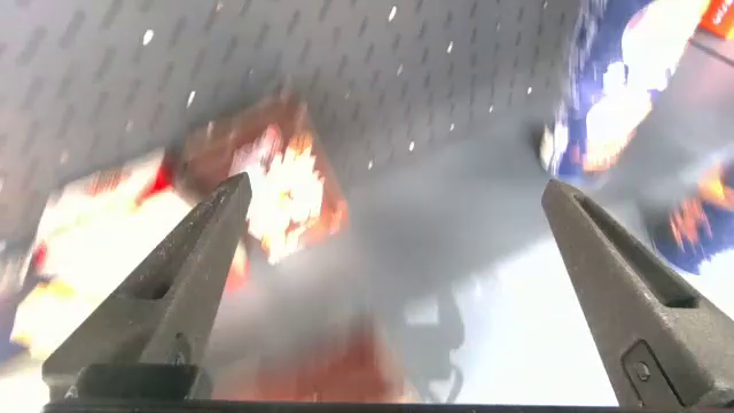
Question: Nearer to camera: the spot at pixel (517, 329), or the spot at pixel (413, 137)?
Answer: spot at pixel (517, 329)

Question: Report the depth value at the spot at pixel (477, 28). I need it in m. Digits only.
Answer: 0.353

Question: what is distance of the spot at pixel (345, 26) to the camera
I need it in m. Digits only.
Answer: 0.304

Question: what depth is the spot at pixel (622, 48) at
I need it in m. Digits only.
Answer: 0.261

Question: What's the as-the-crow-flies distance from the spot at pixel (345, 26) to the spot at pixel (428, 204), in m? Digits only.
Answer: 0.190

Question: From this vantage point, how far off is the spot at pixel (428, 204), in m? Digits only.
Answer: 0.400

